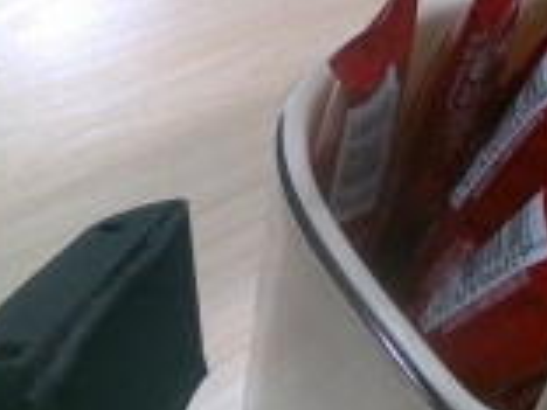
**Question:** Please report the distance between the lens and the point at (324, 75).
A. 25.7 centimetres
B. 12.8 centimetres
**Answer:** B

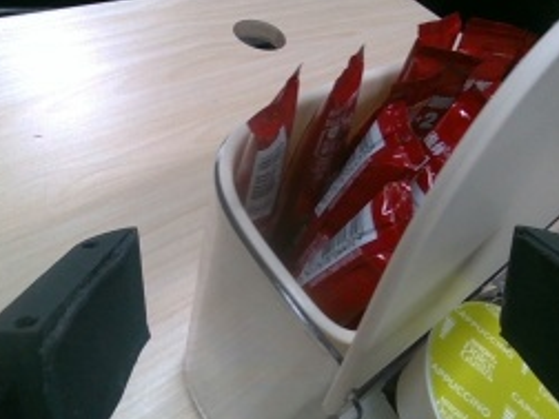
**Question:** Please report the distance between the lens and the point at (402, 76).
A. 17.6 centimetres
B. 8.0 centimetres
C. 26.3 centimetres
D. 11.9 centimetres
**Answer:** A

